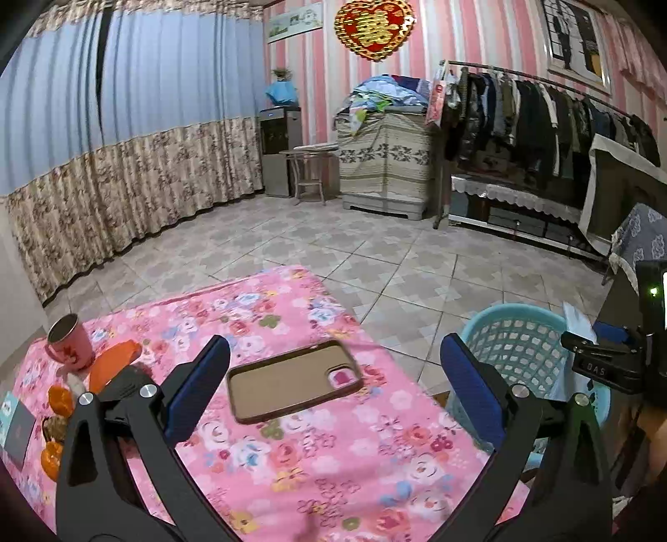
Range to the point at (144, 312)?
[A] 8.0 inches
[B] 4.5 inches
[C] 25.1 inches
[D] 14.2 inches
[D]
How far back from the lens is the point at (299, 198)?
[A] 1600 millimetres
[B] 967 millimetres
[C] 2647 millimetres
[C]
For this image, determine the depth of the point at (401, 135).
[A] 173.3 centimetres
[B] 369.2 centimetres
[A]
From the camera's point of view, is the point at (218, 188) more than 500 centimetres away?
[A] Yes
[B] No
[B]
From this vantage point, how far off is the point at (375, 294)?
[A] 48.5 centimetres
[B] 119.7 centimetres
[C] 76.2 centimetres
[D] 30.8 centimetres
[B]
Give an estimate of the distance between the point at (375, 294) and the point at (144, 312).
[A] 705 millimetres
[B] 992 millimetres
[B]
